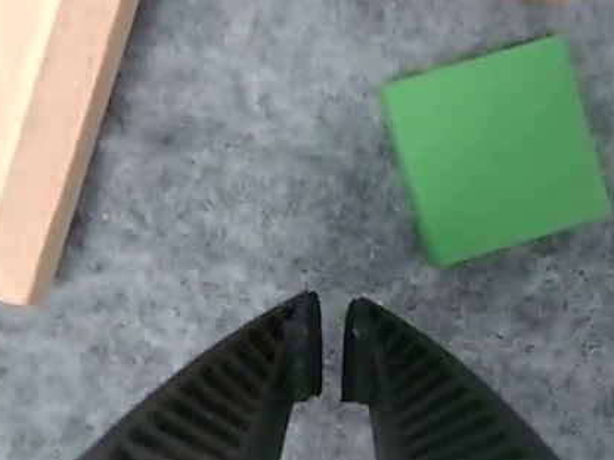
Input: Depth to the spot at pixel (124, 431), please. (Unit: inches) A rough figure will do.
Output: Around 4in.
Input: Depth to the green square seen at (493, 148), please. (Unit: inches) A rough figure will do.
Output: Around 5in.
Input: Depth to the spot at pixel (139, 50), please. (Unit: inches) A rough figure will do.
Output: Around 5in.
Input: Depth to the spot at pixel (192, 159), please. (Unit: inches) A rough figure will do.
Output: Around 5in.
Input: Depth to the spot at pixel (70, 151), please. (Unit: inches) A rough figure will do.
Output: Around 5in.
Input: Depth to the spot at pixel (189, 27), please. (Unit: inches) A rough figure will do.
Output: Around 5in.
